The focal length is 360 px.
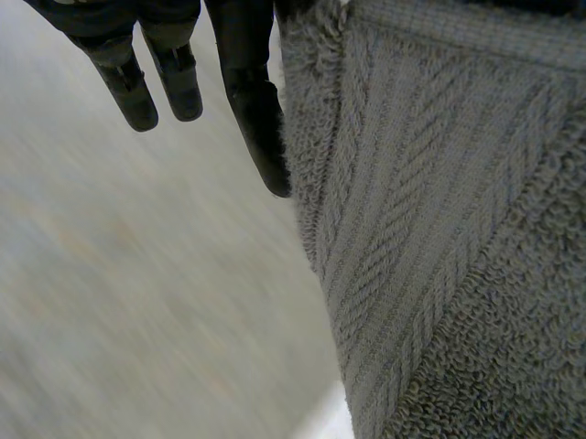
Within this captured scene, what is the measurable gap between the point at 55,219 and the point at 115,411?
0.279m

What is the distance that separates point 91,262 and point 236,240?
206 mm

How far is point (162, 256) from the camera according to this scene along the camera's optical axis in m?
0.526

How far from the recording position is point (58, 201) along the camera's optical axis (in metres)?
0.500

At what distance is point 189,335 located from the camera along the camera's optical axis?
0.524m

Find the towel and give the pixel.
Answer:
(439, 257)

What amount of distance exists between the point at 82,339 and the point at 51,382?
0.065 meters

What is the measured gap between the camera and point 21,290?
0.480 m

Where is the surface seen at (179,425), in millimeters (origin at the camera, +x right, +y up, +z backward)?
(-164, -291, -510)

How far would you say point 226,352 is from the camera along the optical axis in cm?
53.4

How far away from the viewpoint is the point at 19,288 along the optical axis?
48.0 centimetres

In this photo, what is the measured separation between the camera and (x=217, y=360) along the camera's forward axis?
53.0cm

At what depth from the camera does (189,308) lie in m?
0.528

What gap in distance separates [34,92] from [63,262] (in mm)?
246

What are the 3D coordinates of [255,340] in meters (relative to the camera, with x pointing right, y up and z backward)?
(-0.059, -0.180, -0.545)
